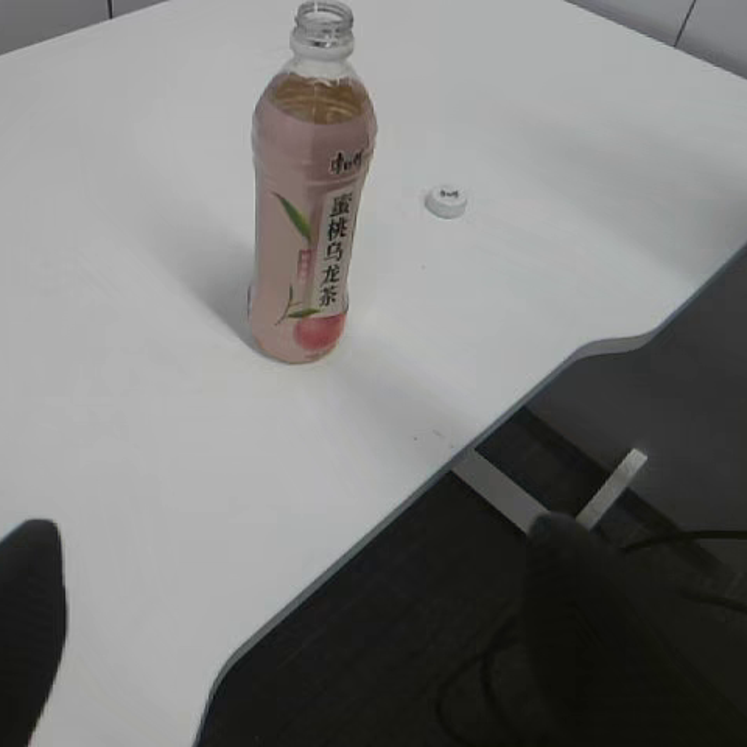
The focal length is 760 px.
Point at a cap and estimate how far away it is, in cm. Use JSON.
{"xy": [447, 198], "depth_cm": 56.5}
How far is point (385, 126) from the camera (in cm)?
65.2
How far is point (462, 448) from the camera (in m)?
0.43
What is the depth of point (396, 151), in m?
0.63
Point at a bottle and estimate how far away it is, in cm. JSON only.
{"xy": [313, 203], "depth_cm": 37.4}
